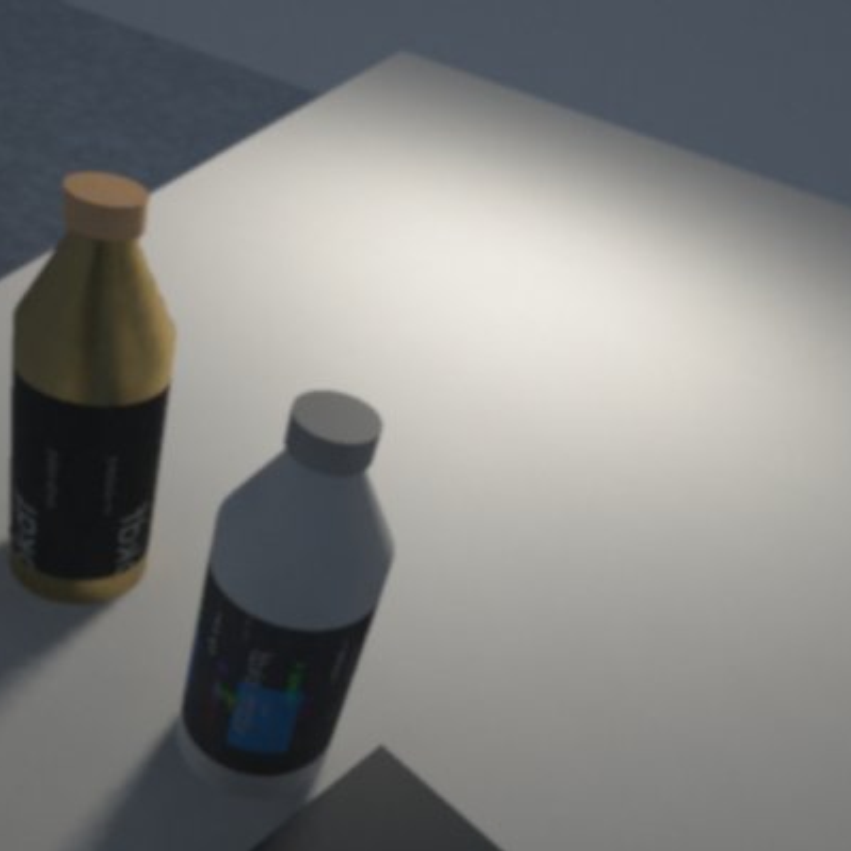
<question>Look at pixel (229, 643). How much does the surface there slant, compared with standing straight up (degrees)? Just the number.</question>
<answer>0</answer>
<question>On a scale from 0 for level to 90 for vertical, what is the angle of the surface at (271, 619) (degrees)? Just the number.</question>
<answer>89</answer>
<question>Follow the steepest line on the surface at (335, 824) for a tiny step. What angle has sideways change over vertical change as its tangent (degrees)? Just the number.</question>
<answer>90</answer>
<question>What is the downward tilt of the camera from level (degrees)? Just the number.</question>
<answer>31</answer>
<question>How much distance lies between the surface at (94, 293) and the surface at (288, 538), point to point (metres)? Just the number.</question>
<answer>0.125</answer>
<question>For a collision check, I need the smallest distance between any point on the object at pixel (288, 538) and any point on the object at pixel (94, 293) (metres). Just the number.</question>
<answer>0.065</answer>
